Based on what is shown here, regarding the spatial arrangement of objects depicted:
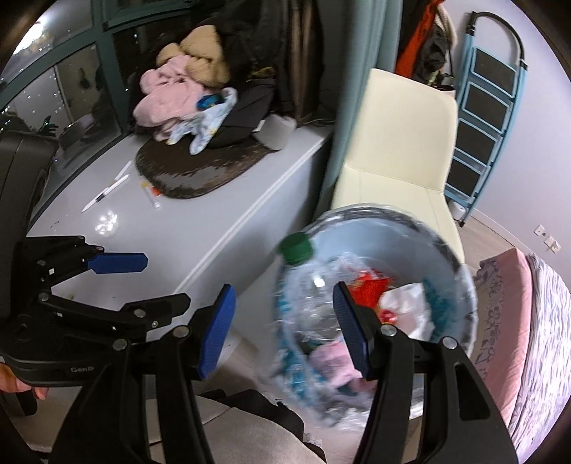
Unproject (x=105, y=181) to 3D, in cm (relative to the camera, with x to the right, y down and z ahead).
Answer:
(-56.9, -17.6, 51.3)

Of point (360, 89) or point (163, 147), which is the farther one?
point (163, 147)

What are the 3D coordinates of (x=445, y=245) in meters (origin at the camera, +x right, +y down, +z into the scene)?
(0.213, 0.012, 0.229)

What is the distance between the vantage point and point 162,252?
0.356 meters

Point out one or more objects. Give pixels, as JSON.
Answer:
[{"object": "bed", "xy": [527, 321]}, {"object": "blue stepladder", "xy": [489, 118]}]

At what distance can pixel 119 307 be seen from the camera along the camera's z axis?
0.942 ft

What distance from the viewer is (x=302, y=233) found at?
204 mm

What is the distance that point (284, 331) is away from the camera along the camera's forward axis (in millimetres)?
181

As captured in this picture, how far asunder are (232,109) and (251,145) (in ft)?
0.331

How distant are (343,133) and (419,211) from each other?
0.352m

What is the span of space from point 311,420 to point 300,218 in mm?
728

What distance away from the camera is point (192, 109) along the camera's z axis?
1.587 ft

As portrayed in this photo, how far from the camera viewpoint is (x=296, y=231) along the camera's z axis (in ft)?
2.782

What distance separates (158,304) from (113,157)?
32.21 inches

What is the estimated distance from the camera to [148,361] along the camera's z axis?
0.194ft

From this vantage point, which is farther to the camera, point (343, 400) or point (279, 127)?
point (279, 127)

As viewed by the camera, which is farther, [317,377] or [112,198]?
[112,198]

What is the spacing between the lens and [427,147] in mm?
584
